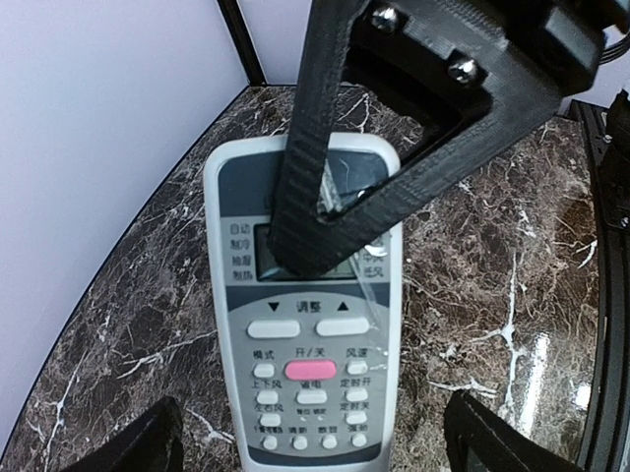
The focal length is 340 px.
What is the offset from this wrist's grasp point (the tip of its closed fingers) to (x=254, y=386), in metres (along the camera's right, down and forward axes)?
(-0.018, -0.010, 0.000)

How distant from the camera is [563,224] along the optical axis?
0.35m

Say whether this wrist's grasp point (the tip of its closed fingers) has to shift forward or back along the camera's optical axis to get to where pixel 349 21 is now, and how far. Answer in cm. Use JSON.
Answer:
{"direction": "back", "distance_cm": 2.9}

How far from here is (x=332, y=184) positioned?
8.5 centimetres

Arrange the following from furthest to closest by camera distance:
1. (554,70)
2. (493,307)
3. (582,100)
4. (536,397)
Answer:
(582,100), (493,307), (536,397), (554,70)

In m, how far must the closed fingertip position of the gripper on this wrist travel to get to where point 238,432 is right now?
0.03

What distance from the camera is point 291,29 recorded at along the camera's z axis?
2.119 ft

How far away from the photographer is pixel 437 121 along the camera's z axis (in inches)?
3.76

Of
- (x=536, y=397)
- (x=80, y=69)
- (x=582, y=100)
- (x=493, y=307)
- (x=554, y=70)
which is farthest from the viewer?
(x=582, y=100)

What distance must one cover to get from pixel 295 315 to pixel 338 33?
71 millimetres

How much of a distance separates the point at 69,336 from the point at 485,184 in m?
0.67

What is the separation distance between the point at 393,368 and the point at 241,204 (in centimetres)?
6.3

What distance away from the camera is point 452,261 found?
36.6 centimetres

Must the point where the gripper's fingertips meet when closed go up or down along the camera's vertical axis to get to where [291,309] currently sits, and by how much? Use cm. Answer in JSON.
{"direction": "up", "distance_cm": 3.5}

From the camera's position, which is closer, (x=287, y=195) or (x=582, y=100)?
(x=287, y=195)

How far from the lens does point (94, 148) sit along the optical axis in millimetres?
476

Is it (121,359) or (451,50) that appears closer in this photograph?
(451,50)

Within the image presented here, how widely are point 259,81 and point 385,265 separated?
81.6 cm

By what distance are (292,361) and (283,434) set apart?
0.03 metres

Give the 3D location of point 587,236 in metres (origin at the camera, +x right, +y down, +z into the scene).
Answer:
(0.358, -0.001, 0.328)

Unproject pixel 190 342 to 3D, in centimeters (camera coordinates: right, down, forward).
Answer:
(-14.3, 13.0, 38.6)

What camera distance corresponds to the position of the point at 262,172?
0.09m

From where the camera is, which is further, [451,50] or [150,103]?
[150,103]

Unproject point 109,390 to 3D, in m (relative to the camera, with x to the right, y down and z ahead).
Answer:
(-0.264, 0.206, 0.368)

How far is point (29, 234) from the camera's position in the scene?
397 mm

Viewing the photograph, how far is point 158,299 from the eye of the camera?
43.8 cm

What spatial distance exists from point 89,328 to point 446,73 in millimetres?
553
